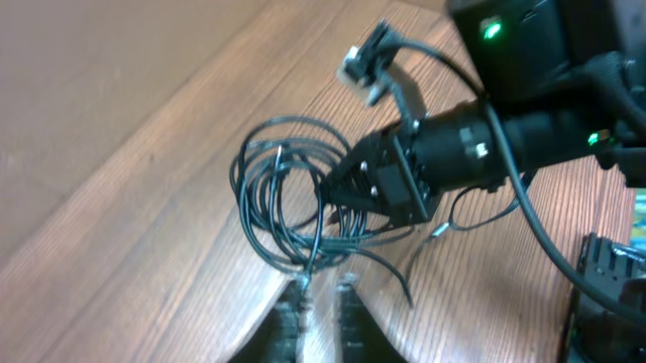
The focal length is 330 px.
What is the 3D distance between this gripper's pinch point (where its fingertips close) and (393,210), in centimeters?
14.0

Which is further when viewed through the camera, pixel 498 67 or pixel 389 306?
pixel 389 306

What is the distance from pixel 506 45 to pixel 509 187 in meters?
0.43

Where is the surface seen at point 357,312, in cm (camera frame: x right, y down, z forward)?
(0.8, 3.0, 7.5)

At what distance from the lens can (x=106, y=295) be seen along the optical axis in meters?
0.46

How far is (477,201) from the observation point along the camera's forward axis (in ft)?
1.69

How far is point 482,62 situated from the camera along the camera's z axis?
17.3 cm

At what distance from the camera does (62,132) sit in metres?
0.49

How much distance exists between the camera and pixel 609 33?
0.466 feet

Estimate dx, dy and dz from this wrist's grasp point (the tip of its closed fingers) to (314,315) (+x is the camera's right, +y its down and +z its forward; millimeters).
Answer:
(-12, 146, 347)

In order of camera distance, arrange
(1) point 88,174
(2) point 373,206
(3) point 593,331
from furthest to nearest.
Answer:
(1) point 88,174 > (3) point 593,331 > (2) point 373,206

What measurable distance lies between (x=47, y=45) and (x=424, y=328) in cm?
62.2

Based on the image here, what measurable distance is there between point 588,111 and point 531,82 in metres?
0.04

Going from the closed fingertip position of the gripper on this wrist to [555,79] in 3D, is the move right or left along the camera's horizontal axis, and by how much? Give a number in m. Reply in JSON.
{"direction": "right", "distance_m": 0.117}

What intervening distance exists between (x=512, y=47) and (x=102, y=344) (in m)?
0.55

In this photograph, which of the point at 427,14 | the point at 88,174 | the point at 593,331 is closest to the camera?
the point at 593,331

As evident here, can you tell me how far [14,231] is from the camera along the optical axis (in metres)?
0.49

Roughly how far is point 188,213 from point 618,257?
626 mm

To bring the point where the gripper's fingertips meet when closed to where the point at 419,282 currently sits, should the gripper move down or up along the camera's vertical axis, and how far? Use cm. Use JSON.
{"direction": "down", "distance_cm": 10.7}

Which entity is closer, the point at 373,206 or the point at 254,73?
the point at 373,206

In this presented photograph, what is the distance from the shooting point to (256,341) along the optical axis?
6.0 centimetres

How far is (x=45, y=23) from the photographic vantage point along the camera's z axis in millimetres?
419

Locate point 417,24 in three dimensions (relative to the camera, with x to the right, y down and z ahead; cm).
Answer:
(20.7, -35.0, 72.5)

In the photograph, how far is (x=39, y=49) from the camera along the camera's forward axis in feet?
1.39

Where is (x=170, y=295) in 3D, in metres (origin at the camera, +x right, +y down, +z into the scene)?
(-0.217, 0.160, 0.459)

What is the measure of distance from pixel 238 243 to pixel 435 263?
0.953 ft

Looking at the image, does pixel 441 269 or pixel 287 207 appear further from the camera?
pixel 287 207
